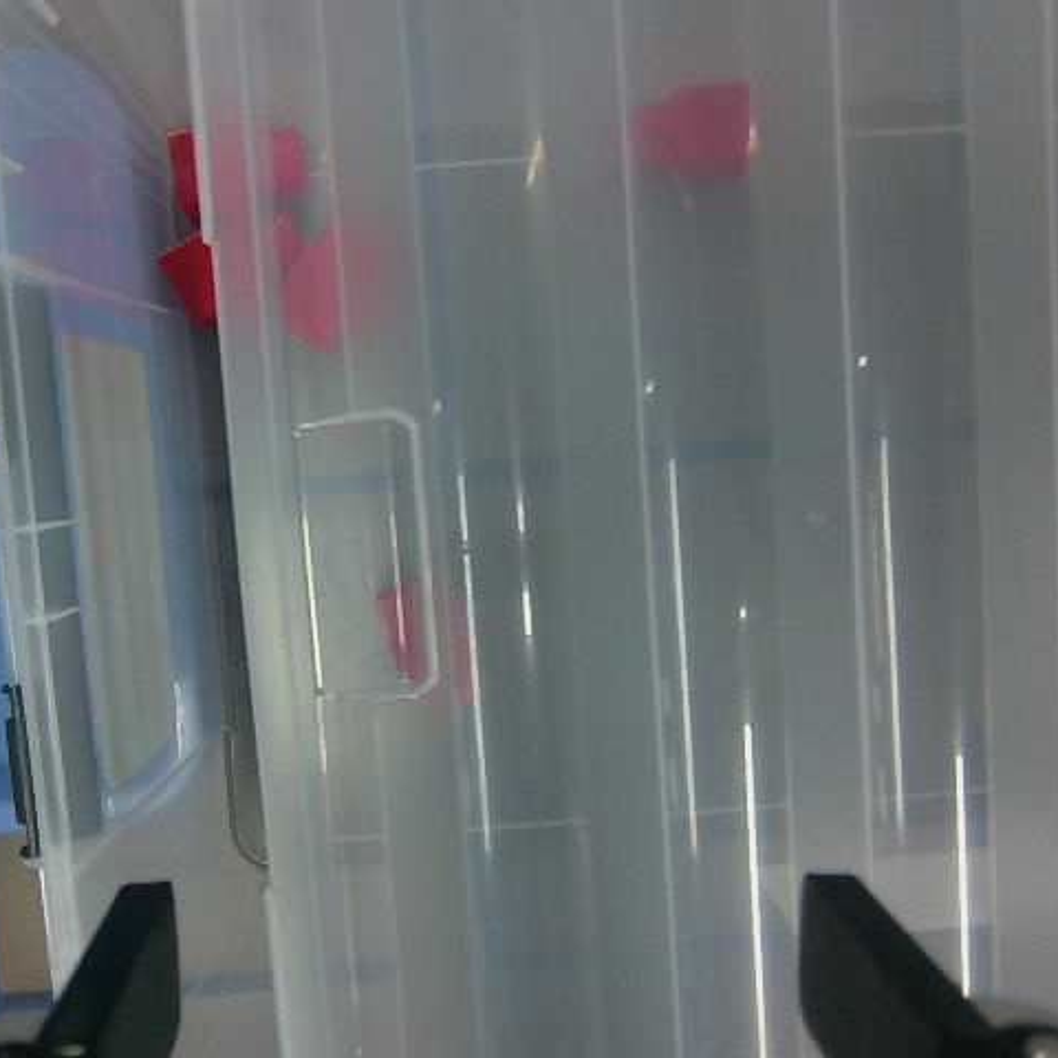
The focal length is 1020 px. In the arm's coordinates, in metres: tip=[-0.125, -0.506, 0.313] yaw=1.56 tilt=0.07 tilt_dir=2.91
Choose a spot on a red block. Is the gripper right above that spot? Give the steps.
Red block: pixel (184, 263)
Going straight down, the gripper lands at: (426, 627)
Gap right in the picture: about -0.099 m
Gap up in the picture: about 0.160 m
Picture right, in the arm's axes = (cos(yaw), sin(yaw)) = (cos(1.56), sin(1.56)) = (0.011, 1.000)
Picture up, in the arm's axes = (-sin(yaw), cos(yaw)) = (-1.000, 0.011)
Move = gap right * picture right + gap up * picture up = -0.099 * (0.011, 1.000) + 0.160 * (-1.000, 0.011) = (-0.161, -0.097) m
New position = tip + move = (-0.125, -0.506) + (-0.161, -0.097) = (-0.286, -0.603) m
Distance to move = sqrt((-0.161)^2 + (-0.097)^2) = 0.188 m
Lined up (within 0.02 m)? 0.188 >= 0.02, so no
